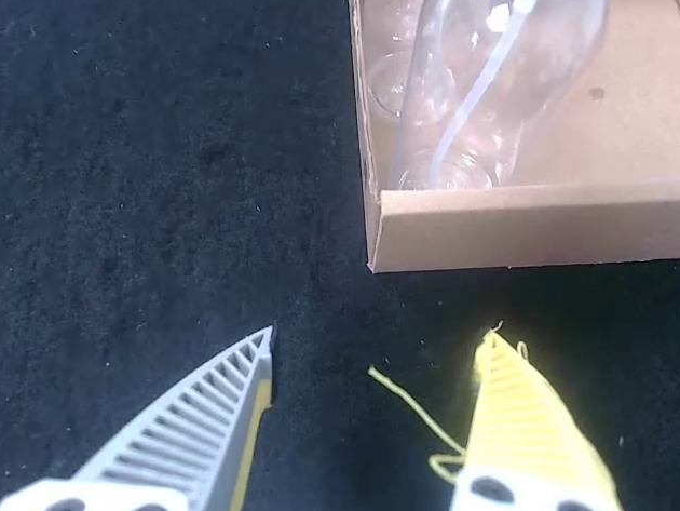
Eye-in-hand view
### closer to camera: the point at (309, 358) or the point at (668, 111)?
The point at (309, 358).

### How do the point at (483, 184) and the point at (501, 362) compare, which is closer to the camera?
The point at (501, 362).

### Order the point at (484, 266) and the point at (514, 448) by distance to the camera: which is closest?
The point at (514, 448).

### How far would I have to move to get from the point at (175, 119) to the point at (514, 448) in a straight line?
17.4 cm.

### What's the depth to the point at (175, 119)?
20.1 cm.

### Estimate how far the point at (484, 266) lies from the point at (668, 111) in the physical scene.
11.0 cm.

